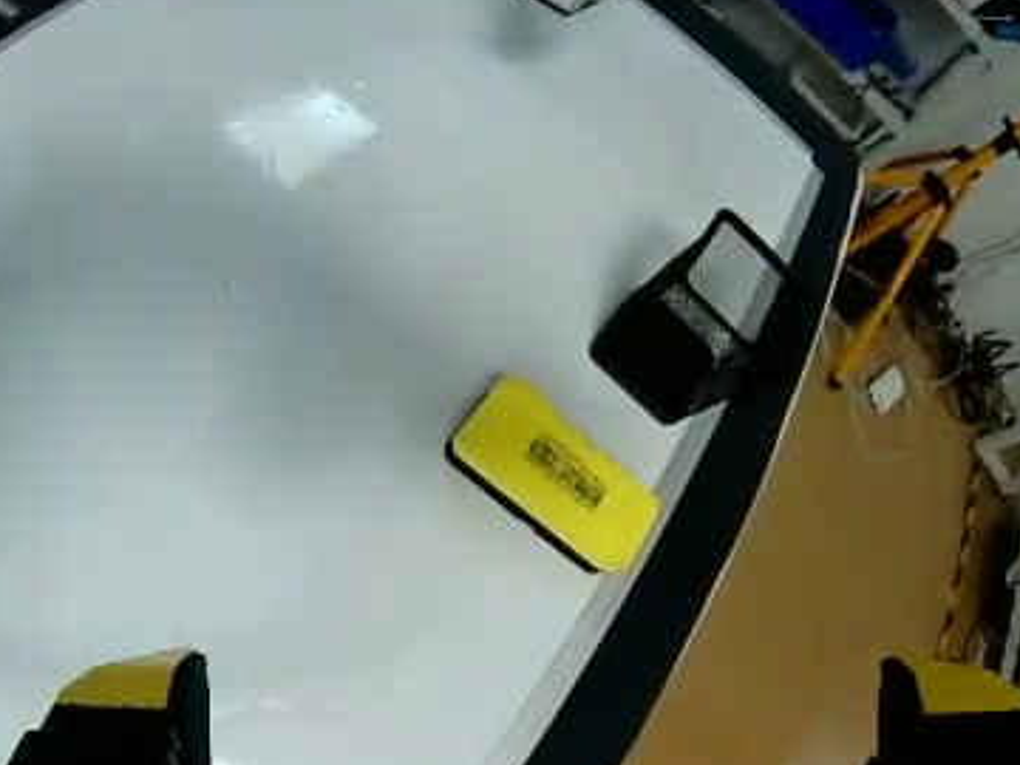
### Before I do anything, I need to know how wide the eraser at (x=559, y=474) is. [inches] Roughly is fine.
2 inches

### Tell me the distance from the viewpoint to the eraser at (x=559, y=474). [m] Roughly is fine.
0.30 metres

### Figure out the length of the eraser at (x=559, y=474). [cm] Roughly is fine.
11 centimetres

